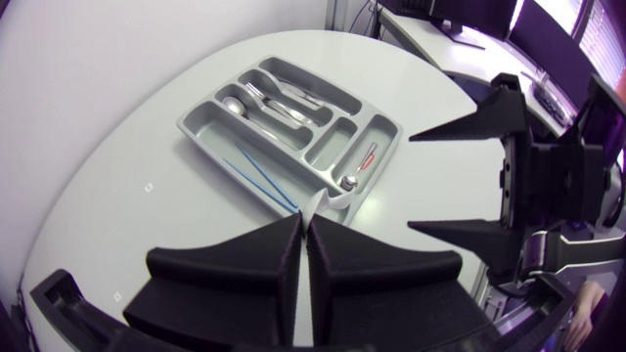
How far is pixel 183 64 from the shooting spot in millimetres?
555

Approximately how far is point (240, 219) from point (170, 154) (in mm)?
214

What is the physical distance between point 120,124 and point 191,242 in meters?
0.412

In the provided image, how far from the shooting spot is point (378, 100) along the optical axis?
502mm

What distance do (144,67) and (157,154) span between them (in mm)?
271

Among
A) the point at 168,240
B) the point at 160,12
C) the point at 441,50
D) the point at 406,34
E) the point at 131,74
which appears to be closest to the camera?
the point at 168,240

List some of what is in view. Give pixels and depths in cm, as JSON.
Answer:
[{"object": "drawer organizer", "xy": [333, 146], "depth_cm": 40.9}]

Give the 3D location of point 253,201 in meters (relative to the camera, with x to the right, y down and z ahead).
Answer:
(-0.083, 0.070, 0.356)

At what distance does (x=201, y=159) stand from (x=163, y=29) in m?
0.393

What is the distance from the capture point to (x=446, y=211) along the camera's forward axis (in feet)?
1.147

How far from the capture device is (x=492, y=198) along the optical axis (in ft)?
1.185

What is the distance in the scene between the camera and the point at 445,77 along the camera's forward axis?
0.593m

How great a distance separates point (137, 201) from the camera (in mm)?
341

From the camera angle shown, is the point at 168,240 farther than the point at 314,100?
No

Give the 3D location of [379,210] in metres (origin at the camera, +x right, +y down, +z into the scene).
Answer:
(0.127, 0.086, 0.353)

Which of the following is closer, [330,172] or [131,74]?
[330,172]

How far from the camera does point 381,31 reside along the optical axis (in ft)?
3.976

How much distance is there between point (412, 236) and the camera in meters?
0.327
